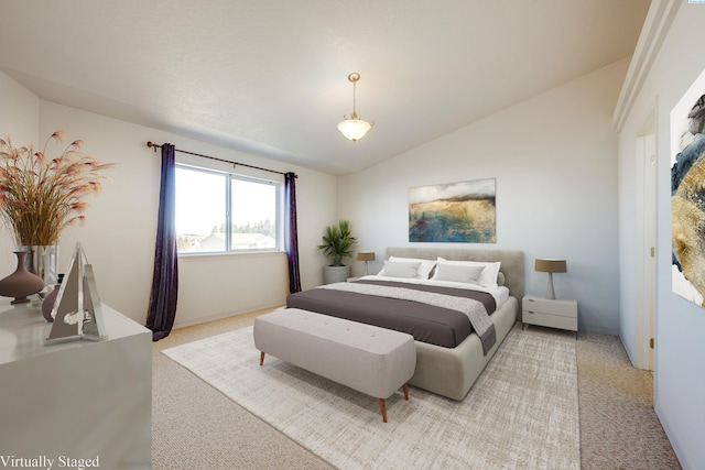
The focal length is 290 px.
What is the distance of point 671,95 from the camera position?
5.80ft

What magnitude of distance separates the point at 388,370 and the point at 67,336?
165cm

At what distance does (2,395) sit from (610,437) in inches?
113

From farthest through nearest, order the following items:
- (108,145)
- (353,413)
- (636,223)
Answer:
1. (108,145)
2. (636,223)
3. (353,413)

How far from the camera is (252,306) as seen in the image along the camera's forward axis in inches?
190

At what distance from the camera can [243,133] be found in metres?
4.03

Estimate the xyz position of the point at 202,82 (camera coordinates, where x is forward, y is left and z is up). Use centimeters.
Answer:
(294, 152, 155)

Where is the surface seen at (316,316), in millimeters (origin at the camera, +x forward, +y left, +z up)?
(2805, 345, -785)

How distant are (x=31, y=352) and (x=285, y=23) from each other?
269 cm

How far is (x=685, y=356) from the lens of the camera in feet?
5.18

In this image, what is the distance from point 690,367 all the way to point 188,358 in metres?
3.79

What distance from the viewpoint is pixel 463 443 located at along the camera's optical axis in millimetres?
1785

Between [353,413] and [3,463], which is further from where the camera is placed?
[353,413]

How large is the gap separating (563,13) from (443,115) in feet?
5.68

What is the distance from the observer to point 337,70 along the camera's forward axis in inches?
121

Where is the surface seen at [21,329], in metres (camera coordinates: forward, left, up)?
(1.01, 1.15, -0.33)

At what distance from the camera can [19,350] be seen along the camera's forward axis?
0.83 meters

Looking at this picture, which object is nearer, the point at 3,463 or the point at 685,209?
the point at 3,463

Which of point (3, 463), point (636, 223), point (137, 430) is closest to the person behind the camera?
point (3, 463)

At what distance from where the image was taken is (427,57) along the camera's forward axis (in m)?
3.05

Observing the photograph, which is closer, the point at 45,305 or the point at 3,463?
the point at 3,463

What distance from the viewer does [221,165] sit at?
446cm

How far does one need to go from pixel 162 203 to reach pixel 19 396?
3454mm
